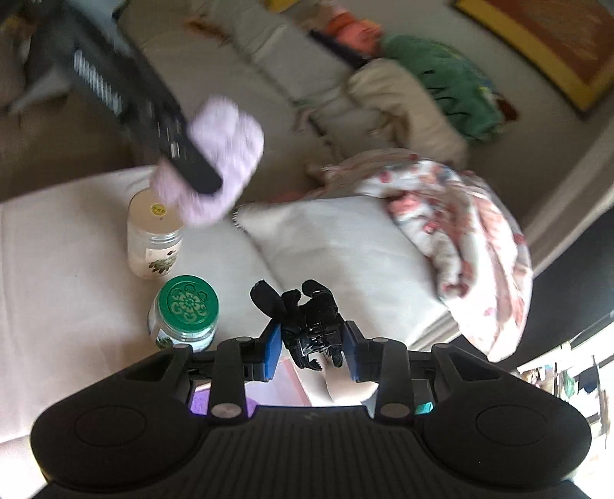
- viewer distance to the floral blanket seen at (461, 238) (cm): 43.1
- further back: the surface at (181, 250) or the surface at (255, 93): surface at (255, 93)
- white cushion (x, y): (338, 253)
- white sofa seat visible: yep
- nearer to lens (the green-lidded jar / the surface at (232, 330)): green-lidded jar
